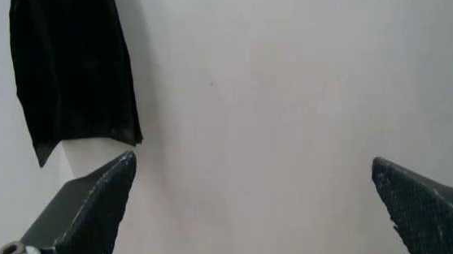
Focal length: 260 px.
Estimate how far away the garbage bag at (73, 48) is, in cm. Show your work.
Physical span ≈ 17.9 cm
Edge pixels: (13, 62), (122, 37)
Span in the image = √((122 − 13)² + (62 − 37)²) = 112 px
Distance = focal length × physical span / span in the image = 260 × 17.9 / 112 = 41.6 cm
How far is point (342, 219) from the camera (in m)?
0.562
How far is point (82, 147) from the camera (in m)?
0.569
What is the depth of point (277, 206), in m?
0.569
